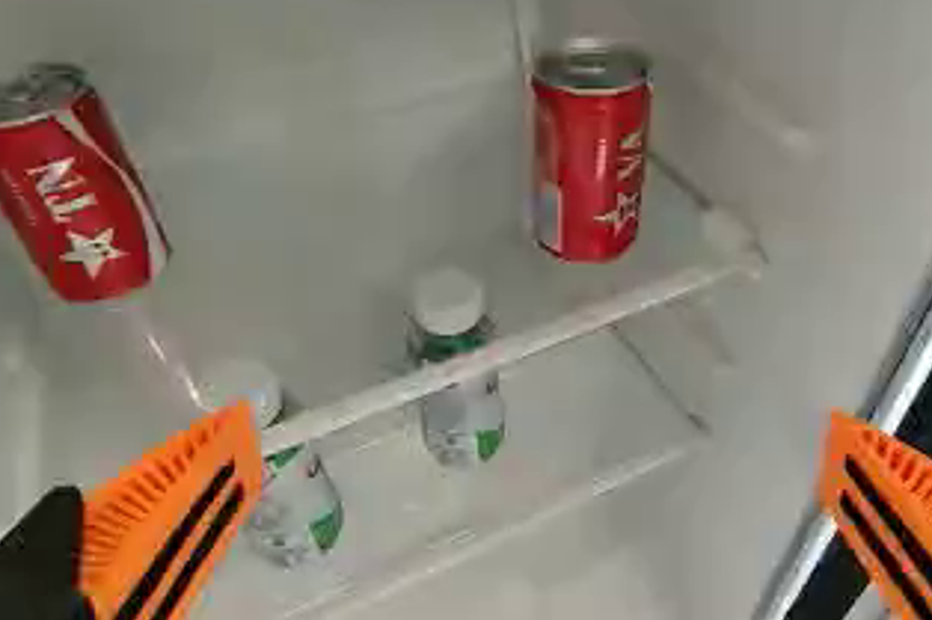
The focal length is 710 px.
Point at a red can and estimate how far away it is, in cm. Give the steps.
Location: (37, 134)
Endpoints: (9, 80), (117, 295)
Size in pixels = sqrt((117 - 9)^2 + (295 - 80)^2) = 241 px
Actual size ≈ 10.6 cm
Distance = focal length * actual size / size in pixels = 710 * 10.6 / 241 = 31.2 cm
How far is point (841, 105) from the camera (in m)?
0.305
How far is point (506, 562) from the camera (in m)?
0.608
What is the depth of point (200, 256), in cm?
50.6
